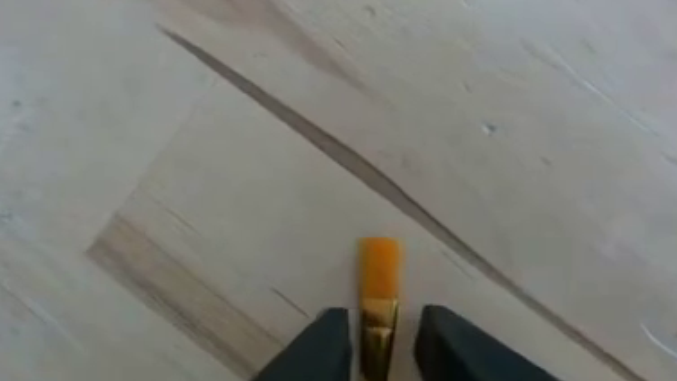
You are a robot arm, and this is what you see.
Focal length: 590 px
Q: How far is the thin dark brush seen at (378, 326) from the end of the gripper fingers, in metres?
A: 0.005 m.
